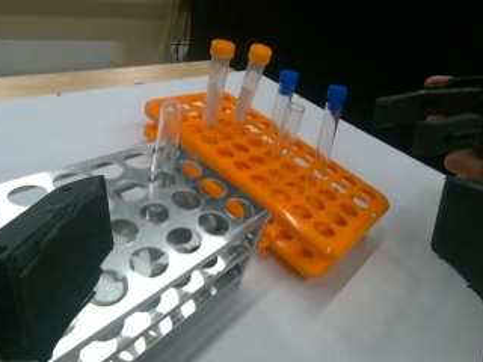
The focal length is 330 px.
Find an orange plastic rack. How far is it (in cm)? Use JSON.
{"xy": [325, 208], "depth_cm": 27.5}
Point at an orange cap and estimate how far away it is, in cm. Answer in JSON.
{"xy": [222, 47], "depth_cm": 28.8}
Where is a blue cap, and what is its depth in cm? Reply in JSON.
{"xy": [289, 76], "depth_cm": 28.5}
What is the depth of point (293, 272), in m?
0.28
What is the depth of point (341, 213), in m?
0.28
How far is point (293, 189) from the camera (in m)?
0.29
